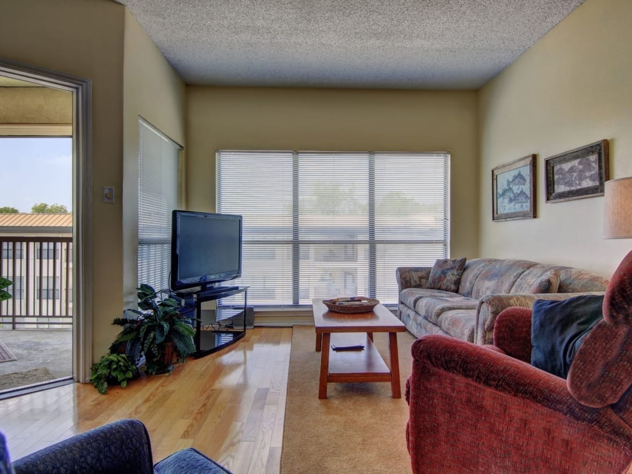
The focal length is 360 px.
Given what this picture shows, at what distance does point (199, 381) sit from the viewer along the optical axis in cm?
265

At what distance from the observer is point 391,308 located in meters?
4.54

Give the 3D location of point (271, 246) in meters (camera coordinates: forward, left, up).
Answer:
(4.48, 0.55, -0.12)

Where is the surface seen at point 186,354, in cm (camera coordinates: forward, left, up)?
(278, 99, -90)

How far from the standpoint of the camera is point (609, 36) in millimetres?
2552

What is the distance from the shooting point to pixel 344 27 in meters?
3.13

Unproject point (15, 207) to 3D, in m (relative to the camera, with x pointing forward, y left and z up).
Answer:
(4.00, 3.32, 0.33)

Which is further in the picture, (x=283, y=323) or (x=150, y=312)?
(x=283, y=323)

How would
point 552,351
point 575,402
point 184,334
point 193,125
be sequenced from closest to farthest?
point 575,402, point 552,351, point 184,334, point 193,125

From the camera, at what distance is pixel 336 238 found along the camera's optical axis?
4516 millimetres

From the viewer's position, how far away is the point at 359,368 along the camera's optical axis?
247cm

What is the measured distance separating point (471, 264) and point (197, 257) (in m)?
2.80

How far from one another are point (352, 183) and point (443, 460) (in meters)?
3.57

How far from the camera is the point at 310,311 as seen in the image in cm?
445

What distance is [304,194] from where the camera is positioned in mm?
4496

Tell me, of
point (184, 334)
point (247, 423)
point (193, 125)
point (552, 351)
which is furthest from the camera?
point (193, 125)

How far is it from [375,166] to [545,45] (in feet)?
6.59

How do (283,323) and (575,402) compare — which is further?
(283,323)

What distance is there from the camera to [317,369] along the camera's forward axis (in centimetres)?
288

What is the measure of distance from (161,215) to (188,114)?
1450 mm

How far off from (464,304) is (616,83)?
6.25 ft

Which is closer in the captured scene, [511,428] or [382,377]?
[511,428]

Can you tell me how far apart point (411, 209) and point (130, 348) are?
340 centimetres
